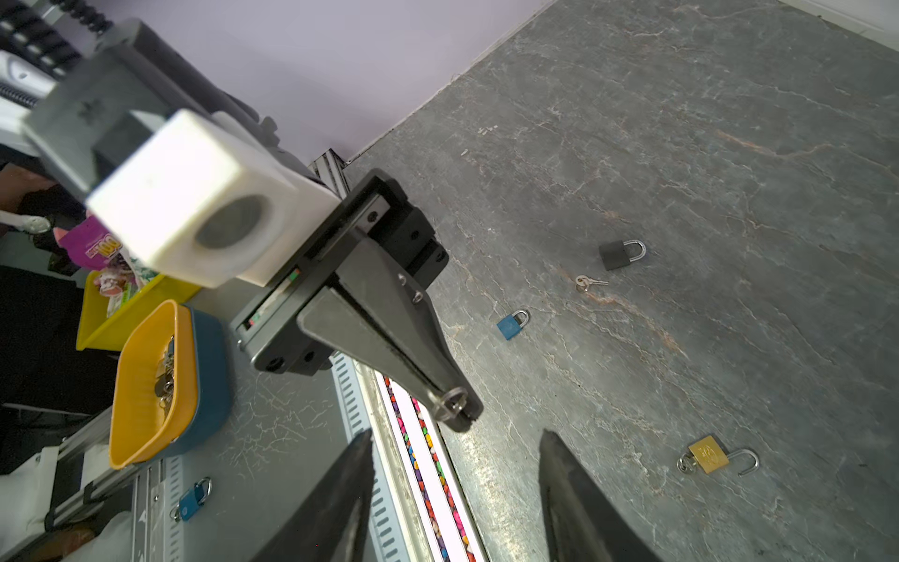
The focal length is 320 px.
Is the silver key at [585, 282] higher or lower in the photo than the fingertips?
higher
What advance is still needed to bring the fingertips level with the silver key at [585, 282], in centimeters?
30.0 centimeters
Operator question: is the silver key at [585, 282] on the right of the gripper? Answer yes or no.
yes
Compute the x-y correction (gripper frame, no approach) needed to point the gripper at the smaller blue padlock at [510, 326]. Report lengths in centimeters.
7.9 centimeters right; 16.6 centimeters down
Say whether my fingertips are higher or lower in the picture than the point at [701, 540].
higher
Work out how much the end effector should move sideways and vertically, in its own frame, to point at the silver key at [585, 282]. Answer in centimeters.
17.6 centimeters right; 11.1 centimeters down
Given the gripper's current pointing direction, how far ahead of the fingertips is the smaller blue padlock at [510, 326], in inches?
11.2 inches
